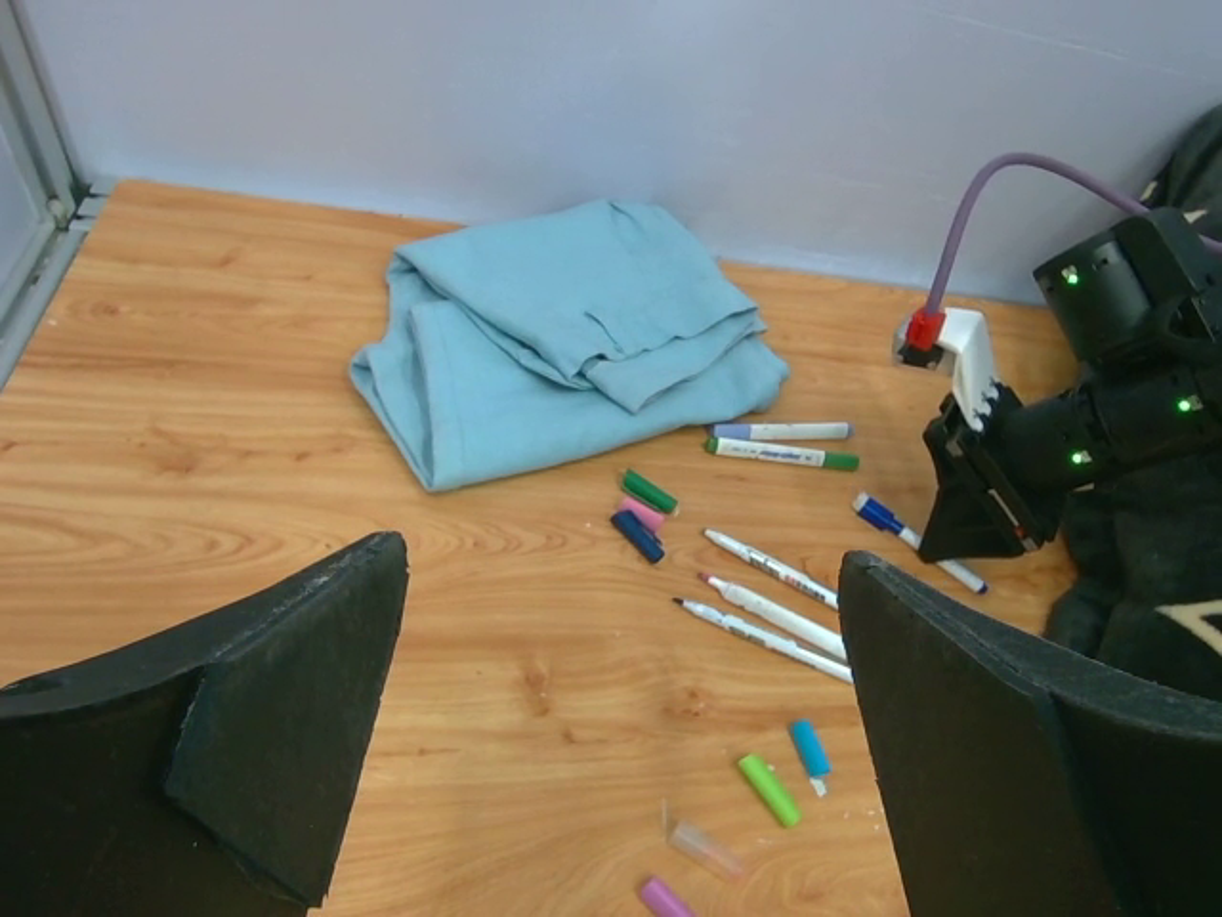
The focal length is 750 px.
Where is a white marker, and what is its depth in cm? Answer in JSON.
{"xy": [707, 612], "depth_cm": 46.5}
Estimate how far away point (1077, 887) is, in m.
0.071
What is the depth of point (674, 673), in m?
0.441
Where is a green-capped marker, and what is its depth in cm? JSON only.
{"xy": [753, 765], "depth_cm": 40.8}
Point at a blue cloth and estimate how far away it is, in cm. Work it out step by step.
Pixel: (579, 333)
Edge pixels: (358, 387), (734, 287)
Apparent span = √((734 − 358)² + (387 − 287)²) = 389 px
True span ≈ 30.1 cm
Distance from the camera = focal length × true span / apparent span = 750 × 30.1 / 389 = 58.0 cm
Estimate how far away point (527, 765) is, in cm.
39.0
